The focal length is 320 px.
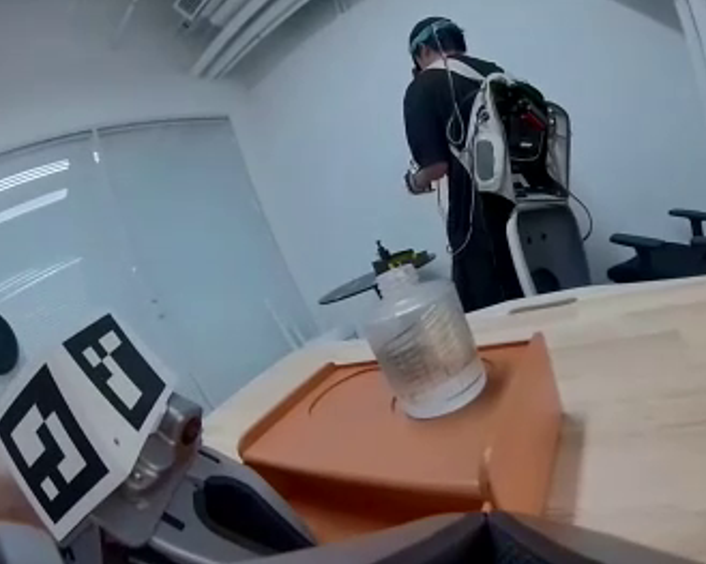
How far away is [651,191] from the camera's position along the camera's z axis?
127.0 centimetres

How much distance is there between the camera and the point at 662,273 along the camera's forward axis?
0.87 m

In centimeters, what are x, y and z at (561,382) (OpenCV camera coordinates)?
(19.4, 9.4, 25.4)

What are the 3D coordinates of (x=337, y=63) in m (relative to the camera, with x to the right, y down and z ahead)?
(-0.199, -1.527, 2.258)

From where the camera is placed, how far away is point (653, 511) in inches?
3.76

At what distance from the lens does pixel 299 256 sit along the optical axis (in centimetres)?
280.3

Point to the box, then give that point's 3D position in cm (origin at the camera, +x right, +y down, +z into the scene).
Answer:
(419, 427), at (3.8, 9.2, 19.2)

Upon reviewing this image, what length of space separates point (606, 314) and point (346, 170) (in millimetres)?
2232

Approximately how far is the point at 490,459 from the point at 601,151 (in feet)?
6.46

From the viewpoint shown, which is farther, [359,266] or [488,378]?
[359,266]

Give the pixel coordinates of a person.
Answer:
(468, 159)

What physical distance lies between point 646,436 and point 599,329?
0.20m

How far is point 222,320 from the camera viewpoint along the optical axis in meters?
2.37

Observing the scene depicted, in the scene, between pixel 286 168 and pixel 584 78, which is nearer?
pixel 584 78

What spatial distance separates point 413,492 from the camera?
144 millimetres

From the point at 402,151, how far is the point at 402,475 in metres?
2.19

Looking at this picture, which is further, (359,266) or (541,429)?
(359,266)

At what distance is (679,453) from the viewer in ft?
0.37

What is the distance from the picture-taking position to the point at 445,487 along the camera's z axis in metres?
0.13
